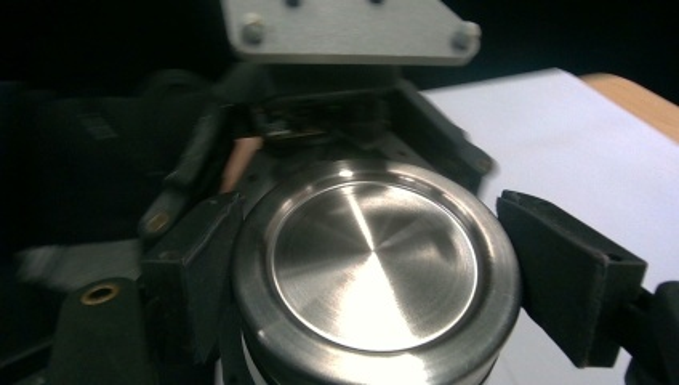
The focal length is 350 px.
point (x=346, y=114) camera depth - 12.7 cm
depth of the lid located at (x=372, y=265) - 7.6 cm
